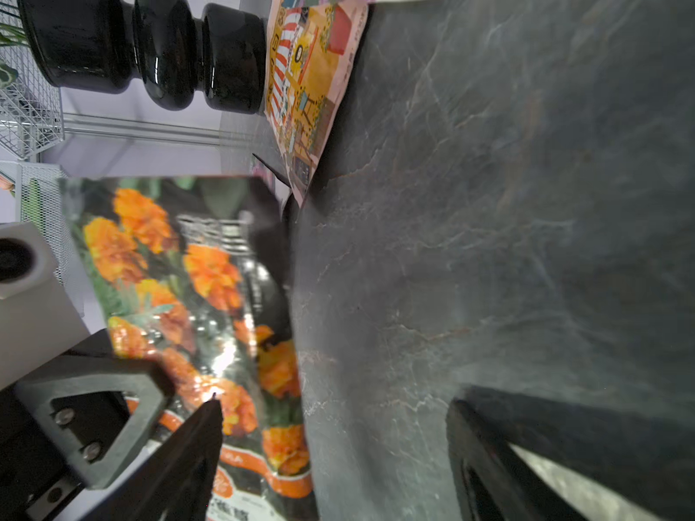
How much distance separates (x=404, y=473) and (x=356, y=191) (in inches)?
4.76

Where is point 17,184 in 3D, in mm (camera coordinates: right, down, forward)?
(-614, -131, 503)

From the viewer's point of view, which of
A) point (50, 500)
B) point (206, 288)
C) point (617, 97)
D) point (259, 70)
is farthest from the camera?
point (259, 70)

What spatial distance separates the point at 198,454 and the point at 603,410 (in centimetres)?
10.2

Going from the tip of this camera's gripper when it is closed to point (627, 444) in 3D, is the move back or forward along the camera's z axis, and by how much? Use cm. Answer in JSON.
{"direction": "back", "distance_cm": 3.2}

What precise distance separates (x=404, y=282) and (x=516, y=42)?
7.7 cm

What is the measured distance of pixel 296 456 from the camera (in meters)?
0.10

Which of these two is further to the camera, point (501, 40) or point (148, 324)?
point (148, 324)

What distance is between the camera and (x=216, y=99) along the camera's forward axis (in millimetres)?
292

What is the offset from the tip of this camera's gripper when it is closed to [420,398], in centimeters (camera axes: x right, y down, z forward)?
(3.3, 0.2, 2.1)

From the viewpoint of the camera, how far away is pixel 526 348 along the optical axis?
0.263 ft

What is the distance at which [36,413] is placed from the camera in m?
0.12

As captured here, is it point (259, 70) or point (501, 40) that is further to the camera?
point (259, 70)

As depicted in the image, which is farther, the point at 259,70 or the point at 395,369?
the point at 259,70

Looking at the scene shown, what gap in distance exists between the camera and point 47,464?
0.12 metres

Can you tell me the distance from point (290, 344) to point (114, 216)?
79mm

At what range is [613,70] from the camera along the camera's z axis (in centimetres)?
6.1

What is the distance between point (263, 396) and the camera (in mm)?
94

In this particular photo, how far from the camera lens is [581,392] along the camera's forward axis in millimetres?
70

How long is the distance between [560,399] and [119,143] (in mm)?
877

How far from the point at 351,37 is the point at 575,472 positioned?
0.536 ft

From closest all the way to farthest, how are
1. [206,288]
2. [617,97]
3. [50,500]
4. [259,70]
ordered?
[617,97] → [206,288] → [50,500] → [259,70]

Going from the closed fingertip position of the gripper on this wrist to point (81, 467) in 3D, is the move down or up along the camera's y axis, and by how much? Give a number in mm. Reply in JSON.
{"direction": "down", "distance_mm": 34}

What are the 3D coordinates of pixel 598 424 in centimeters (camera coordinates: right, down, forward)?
(5.5, 3.4, 6.8)

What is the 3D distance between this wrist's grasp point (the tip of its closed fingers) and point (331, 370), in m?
0.10

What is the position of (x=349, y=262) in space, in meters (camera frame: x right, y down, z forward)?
(0.001, 0.001, 0.158)

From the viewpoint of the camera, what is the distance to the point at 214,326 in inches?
3.79
